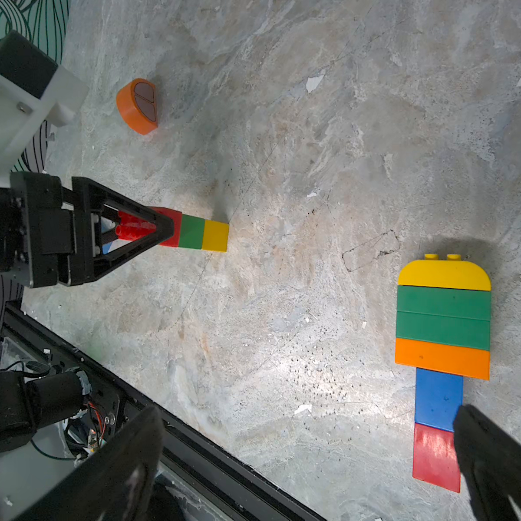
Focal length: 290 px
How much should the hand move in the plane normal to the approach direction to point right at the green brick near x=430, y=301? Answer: Aligning the claw with the green brick near x=430, y=301 in the end effector's frame takes 9.5 centimeters to the right and 4.0 centimeters down.
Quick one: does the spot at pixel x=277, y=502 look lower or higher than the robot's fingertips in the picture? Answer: The spot at pixel x=277, y=502 is lower in the picture.
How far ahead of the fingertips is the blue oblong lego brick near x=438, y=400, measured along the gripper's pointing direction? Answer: 8.9 centimeters along the approach axis.
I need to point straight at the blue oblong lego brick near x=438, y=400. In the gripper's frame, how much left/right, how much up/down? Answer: Go 9.9 centimeters to the right and 9.8 centimeters down.
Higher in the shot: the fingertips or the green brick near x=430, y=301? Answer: The green brick near x=430, y=301 is higher in the shot.
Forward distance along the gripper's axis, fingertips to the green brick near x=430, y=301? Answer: 12.5 centimeters more.
